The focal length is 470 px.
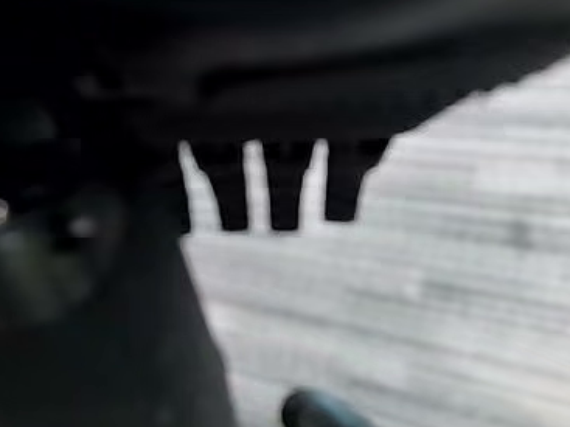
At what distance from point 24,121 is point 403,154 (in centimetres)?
56.0

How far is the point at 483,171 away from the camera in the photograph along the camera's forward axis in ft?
1.82

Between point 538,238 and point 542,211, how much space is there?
31 mm

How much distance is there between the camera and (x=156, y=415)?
0.08 m

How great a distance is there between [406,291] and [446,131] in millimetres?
204

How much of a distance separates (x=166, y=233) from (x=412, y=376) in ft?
1.64

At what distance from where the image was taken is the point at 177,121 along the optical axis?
65 mm

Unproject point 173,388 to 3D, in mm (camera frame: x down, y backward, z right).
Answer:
(31, -80, -20)

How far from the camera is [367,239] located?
574 mm

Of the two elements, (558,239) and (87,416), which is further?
(558,239)

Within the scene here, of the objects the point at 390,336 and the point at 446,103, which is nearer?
the point at 446,103

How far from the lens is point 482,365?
50.0 cm

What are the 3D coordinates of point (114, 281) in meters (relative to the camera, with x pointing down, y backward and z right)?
(0.010, -0.070, -0.026)

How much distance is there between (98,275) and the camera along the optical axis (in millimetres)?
68

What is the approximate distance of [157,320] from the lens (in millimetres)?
76

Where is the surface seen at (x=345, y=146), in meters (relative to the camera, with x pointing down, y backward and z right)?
(-0.012, -0.087, 0.011)

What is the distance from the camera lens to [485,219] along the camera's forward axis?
0.54m

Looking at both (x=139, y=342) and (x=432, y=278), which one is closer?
(x=139, y=342)

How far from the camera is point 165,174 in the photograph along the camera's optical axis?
0.08m

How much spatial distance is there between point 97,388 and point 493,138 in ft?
1.88

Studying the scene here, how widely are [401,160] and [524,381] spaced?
0.926 feet
